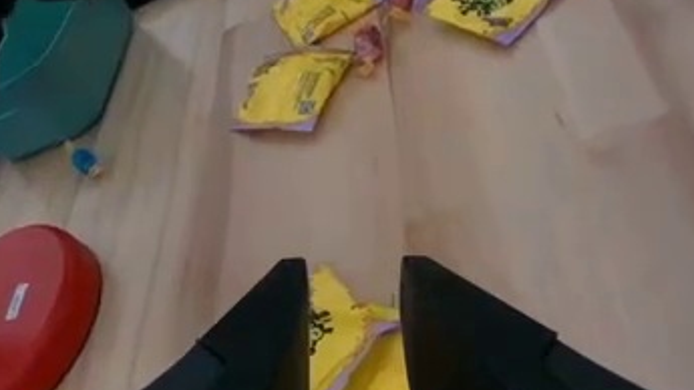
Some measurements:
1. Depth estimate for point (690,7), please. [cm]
35.7 cm.
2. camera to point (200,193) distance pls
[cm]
42.6 cm.
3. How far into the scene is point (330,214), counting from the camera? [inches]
14.4 in.
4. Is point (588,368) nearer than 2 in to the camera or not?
No.
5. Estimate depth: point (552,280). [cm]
29.1 cm.
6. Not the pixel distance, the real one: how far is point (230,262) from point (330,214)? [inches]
2.6 in.
